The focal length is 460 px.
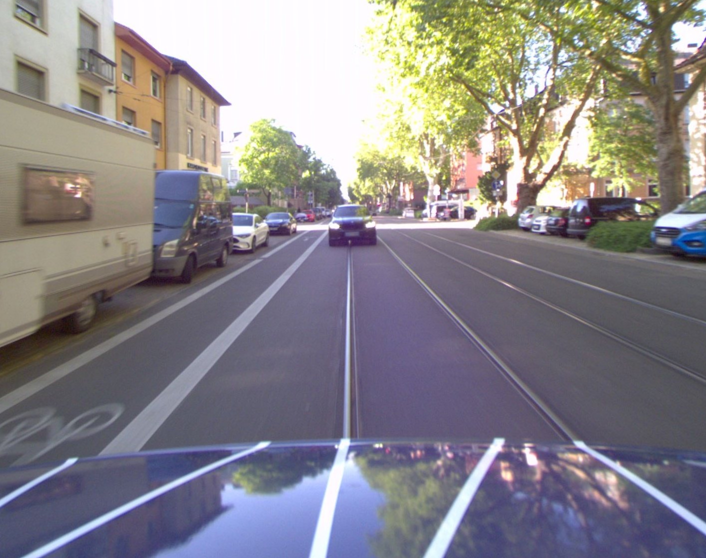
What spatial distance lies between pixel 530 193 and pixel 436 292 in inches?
849

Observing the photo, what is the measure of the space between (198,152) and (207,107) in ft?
12.5

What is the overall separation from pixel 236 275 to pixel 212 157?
22.7 metres

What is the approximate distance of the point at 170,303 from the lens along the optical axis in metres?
8.95

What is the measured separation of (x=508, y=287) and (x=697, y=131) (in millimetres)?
28384

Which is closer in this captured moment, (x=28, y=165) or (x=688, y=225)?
(x=28, y=165)

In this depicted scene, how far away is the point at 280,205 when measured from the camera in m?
61.9

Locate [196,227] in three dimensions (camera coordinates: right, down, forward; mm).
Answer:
(-3598, -1208, 10316)

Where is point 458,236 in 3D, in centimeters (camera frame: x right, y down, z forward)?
(558, -237, 2435)

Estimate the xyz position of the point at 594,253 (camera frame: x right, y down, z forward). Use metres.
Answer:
(8.30, -0.95, 15.87)

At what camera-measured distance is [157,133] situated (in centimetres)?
2482

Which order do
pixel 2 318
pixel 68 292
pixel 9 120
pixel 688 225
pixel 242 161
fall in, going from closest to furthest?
pixel 9 120 → pixel 2 318 → pixel 68 292 → pixel 688 225 → pixel 242 161

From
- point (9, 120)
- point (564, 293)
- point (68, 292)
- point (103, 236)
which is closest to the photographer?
point (9, 120)

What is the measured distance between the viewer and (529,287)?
9.44 meters

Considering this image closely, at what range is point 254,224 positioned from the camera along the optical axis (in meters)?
17.8

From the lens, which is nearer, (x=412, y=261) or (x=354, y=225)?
(x=412, y=261)

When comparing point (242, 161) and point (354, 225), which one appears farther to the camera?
point (242, 161)

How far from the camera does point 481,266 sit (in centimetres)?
1246

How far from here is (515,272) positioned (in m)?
11.4

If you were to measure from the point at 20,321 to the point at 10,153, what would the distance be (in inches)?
68.4

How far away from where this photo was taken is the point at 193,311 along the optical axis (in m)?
8.04

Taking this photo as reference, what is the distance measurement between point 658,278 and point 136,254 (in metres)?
10.9

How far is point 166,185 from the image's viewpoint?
10.9 meters
